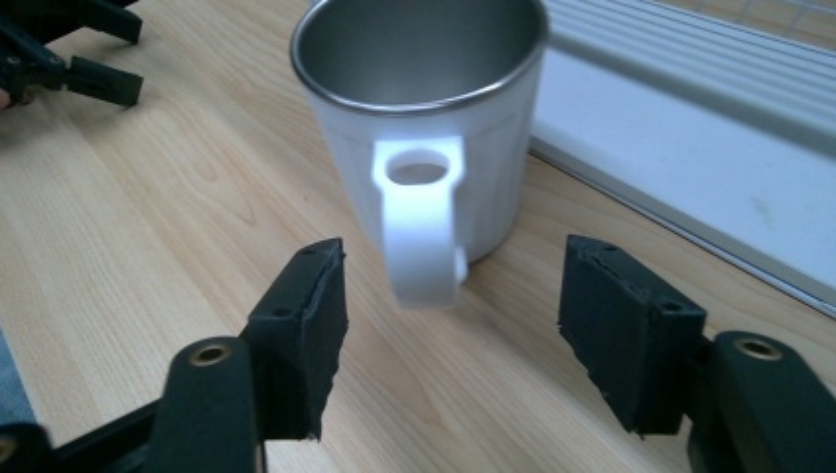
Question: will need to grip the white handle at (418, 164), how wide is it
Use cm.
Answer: Maybe 2.0 cm.

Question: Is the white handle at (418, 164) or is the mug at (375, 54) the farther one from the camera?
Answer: The mug, it's more distant.

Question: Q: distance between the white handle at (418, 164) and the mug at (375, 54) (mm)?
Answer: Roughly 62 mm in a straight line.

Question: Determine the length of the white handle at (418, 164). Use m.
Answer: I'd say 0.050 m.

